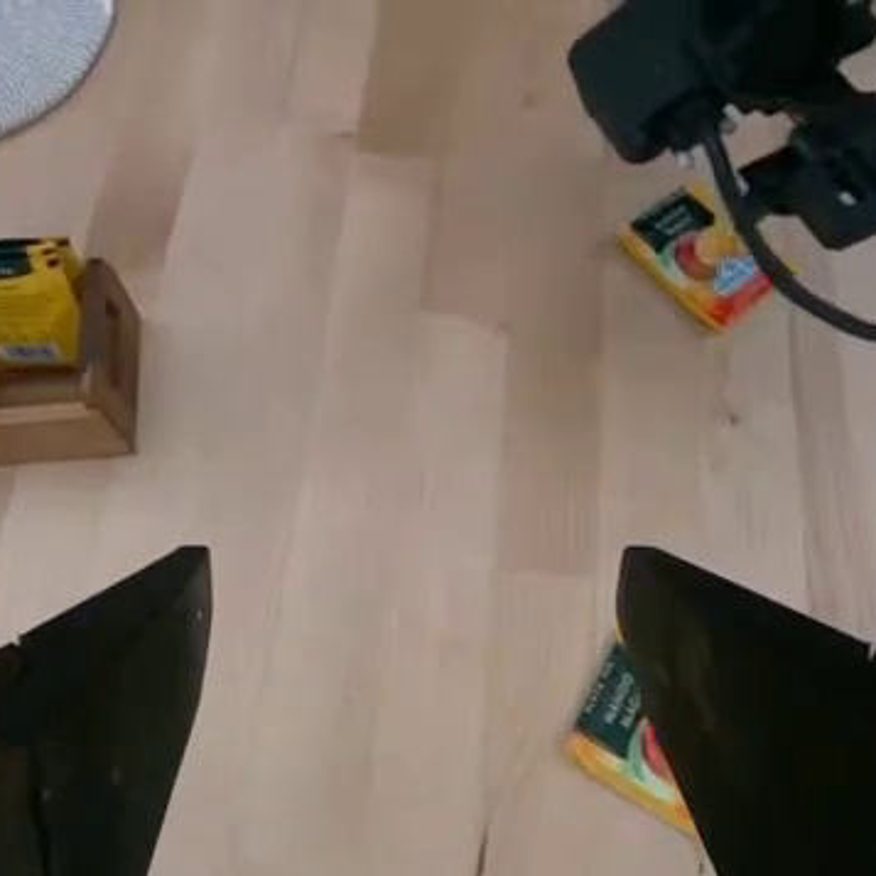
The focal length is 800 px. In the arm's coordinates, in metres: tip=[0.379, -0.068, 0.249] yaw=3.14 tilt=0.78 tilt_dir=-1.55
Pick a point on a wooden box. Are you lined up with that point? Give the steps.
Wooden box: at (11, 418)
Going straight down, the gripper lands at: (393, 740)
Gap right in the picture ≈ -0.166 m
Gap up in the picture ≈ 0.132 m
Picture right, in the arm's axes = (cos(yaw), sin(yaw)) = (cos(3.14), sin(3.14)) = (-1.000, 0.002)
Picture up, in the arm's axes = (-sin(yaw), cos(yaw)) = (-0.002, -1.000)
Move = gap right × picture right + gap up × picture up = -0.166 × (-1.000, 0.002) + 0.132 × (-0.002, -1.000) = (0.166, -0.132) m
New position = tip + move = (0.379, -0.068) + (0.166, -0.132) = (0.545, -0.200) m
Distance to move = √(0.166² + (-0.132)²) = 0.212 m
Lined up (within 0.02 m)? 0.212 ≥ 0.02, so no
